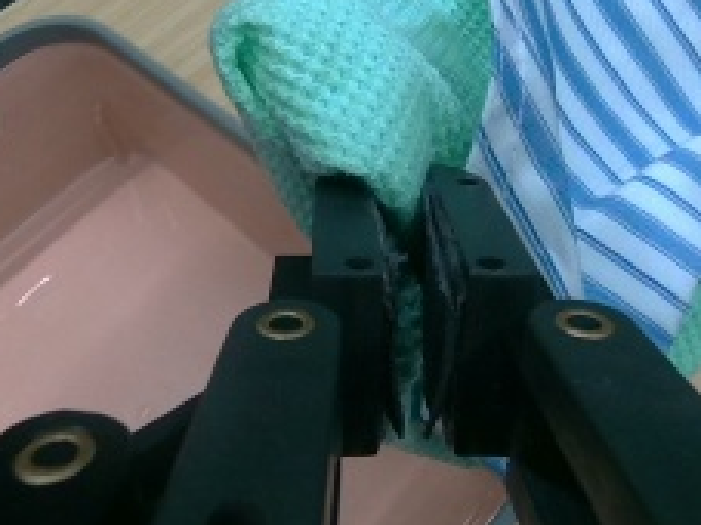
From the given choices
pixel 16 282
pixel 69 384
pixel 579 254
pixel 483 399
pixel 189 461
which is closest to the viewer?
pixel 189 461

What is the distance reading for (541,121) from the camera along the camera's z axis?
0.380 ft

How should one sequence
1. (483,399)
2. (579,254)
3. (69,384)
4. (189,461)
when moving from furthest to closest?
(69,384)
(579,254)
(483,399)
(189,461)

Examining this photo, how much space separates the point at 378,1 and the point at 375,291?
0.191 feet

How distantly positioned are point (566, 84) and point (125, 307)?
241 millimetres

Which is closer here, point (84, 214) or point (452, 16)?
point (452, 16)

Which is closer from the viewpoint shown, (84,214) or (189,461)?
(189,461)

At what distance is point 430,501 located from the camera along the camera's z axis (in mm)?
256

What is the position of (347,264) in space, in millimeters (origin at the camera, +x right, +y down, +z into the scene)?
(0, 0, 83)

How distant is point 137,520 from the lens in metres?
0.06

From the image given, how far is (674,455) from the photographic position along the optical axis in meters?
0.06

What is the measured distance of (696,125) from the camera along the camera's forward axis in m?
0.13

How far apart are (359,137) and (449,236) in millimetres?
21

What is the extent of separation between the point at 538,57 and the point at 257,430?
8.9 centimetres

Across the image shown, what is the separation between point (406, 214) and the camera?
0.337 ft

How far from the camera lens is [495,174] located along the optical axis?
11.5 centimetres

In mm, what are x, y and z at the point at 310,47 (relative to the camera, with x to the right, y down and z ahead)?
(-6, -32, 98)

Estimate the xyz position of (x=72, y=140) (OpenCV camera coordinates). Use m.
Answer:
(-0.136, -0.060, 0.324)

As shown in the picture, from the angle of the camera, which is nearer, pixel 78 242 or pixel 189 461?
pixel 189 461

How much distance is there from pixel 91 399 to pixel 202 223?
0.09 metres

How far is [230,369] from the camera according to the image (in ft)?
0.22

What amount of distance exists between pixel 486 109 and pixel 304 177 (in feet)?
0.11

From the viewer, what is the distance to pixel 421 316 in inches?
3.93
